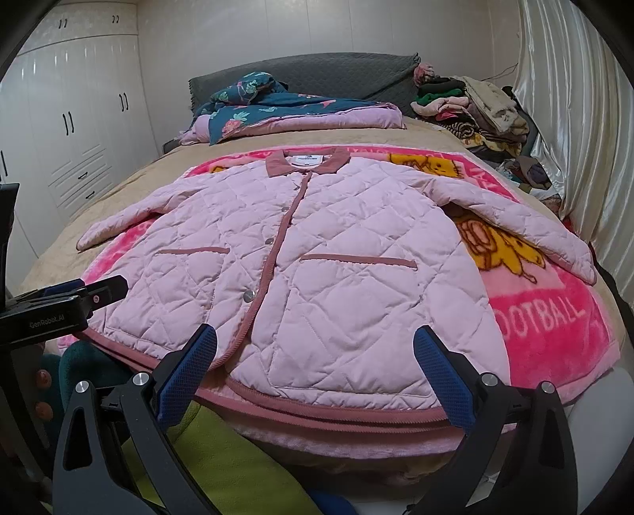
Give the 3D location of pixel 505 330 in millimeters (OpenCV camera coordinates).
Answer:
(229, 86, 219)

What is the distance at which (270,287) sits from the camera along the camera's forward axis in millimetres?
266

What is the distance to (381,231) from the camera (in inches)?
12.80

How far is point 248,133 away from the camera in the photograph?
1.276 m

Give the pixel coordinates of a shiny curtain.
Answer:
[575, 119]

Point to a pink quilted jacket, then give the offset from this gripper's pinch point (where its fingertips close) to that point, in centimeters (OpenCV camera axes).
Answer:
(317,262), offset (0.1, -3.4, 15.9)

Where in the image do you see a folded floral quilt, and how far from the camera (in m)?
[285, 111], 1.272 m

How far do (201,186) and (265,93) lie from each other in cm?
128.0

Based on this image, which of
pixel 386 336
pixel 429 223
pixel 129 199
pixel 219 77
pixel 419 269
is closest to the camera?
pixel 386 336

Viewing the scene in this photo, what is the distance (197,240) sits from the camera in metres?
0.350

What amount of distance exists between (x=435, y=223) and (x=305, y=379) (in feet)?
0.922

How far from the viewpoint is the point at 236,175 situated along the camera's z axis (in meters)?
0.578

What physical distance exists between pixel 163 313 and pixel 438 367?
10.79 inches

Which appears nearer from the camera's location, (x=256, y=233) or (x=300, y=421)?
(x=300, y=421)

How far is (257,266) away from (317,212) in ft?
0.472

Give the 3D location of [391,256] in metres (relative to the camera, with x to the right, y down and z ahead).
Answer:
(0.092, -0.004, 0.284)

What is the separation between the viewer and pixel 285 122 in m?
1.229

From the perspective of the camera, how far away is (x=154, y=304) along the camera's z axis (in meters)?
0.247

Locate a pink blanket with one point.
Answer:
[547, 317]

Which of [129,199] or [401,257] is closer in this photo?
[401,257]

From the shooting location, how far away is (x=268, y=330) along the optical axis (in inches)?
8.83
